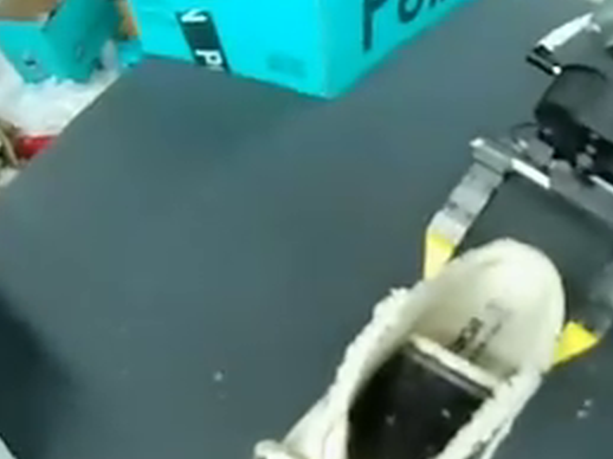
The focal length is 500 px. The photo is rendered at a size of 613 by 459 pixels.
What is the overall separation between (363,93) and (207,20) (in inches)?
6.62

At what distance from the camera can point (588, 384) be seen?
273mm

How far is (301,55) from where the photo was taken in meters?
0.416

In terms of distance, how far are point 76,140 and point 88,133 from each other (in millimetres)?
14

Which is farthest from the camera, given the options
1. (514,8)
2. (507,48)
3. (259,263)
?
(514,8)

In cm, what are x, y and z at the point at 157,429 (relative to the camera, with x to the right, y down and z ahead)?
(-9.9, 11.7, 29.0)

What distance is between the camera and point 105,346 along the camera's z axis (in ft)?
1.083

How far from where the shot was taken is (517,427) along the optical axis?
26.2cm

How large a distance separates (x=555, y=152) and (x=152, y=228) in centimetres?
29.1

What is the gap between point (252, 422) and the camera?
0.936 ft

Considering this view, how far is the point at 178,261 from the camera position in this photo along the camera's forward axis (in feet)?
1.193

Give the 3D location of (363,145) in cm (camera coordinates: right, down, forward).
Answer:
(4.4, -7.1, 41.5)

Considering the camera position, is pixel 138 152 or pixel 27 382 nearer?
pixel 27 382

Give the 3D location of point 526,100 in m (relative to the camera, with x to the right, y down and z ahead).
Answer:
(0.200, -0.135, 0.444)

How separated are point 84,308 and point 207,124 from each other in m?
0.195

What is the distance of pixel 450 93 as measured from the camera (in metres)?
0.452

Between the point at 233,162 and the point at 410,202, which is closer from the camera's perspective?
the point at 410,202

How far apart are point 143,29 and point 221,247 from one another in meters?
0.308

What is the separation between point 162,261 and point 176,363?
0.274ft

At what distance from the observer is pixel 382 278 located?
33.6 cm

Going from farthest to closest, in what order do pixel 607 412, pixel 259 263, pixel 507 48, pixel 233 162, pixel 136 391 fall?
pixel 507 48
pixel 233 162
pixel 259 263
pixel 136 391
pixel 607 412

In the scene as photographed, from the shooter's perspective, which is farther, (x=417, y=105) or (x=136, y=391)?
(x=417, y=105)

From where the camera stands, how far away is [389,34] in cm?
47.6
